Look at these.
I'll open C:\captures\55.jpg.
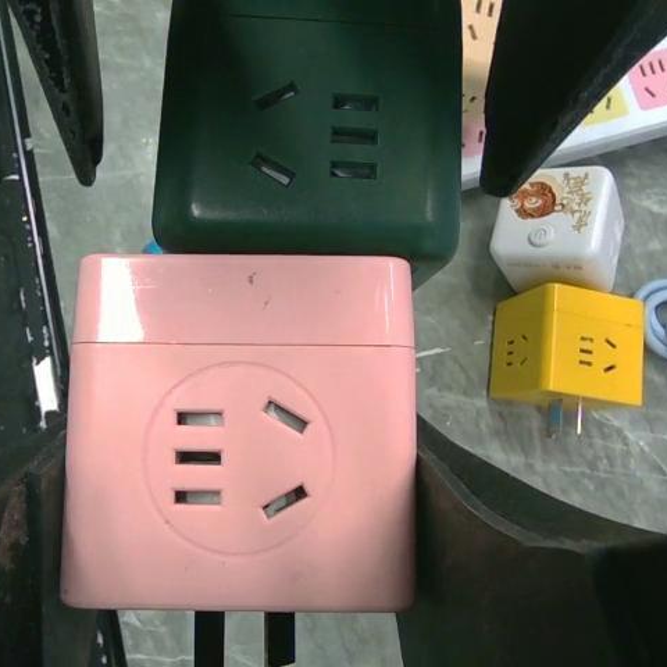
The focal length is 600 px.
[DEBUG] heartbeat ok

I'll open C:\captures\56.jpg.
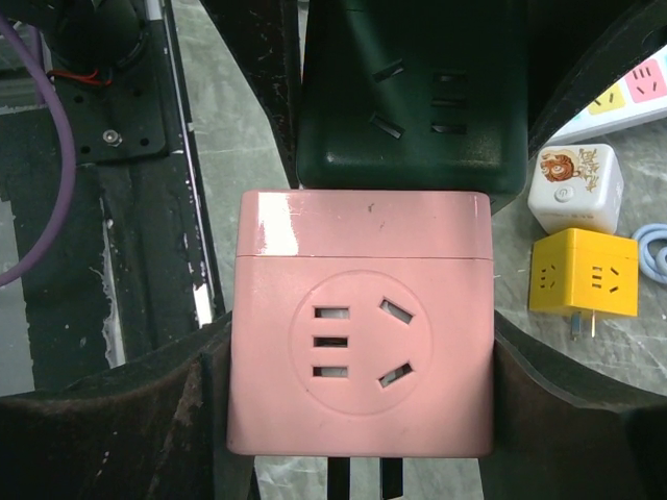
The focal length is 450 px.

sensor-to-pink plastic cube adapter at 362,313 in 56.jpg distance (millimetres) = 99
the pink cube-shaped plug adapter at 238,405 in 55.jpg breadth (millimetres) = 57
